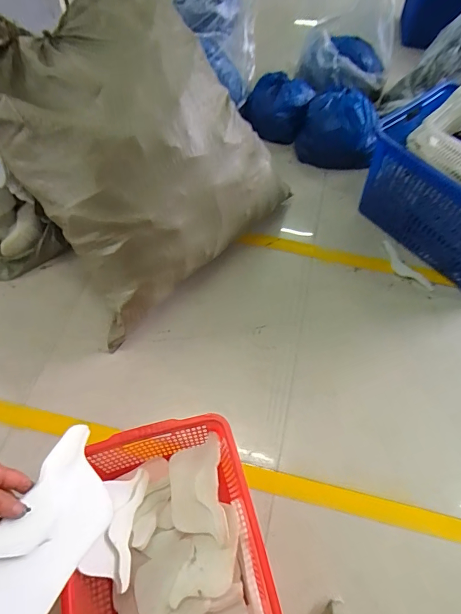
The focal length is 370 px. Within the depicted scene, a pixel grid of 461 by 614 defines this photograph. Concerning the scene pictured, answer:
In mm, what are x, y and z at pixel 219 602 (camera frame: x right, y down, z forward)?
(-25, 653, 825)

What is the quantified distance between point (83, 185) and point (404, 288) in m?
1.116

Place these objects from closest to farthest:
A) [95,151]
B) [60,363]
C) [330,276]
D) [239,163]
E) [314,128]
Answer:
1. [95,151]
2. [239,163]
3. [60,363]
4. [330,276]
5. [314,128]

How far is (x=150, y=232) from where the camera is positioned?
102.0 centimetres

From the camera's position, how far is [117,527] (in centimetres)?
86.9

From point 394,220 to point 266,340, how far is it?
67.8 cm

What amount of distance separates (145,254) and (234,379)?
19.45 inches

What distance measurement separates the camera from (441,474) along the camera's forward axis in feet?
3.662

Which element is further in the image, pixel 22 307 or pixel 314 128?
pixel 314 128

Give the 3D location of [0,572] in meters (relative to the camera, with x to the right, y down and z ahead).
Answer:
(-0.268, 0.311, 0.437)

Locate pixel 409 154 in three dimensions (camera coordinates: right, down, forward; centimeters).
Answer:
(58.9, -50.4, 123.1)

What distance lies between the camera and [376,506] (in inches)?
40.94

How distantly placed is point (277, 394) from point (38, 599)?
0.857 metres

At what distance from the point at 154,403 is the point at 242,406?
283 mm

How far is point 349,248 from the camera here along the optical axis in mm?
1529

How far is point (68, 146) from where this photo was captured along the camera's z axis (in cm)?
91.5

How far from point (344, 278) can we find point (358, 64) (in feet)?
3.604

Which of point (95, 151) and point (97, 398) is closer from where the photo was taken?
point (95, 151)

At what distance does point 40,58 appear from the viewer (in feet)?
3.290

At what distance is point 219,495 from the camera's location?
0.920 m

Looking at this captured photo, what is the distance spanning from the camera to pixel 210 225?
3.888 ft

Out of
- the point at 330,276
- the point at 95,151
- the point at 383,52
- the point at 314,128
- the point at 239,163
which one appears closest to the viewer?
the point at 95,151

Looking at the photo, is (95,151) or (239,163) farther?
(239,163)
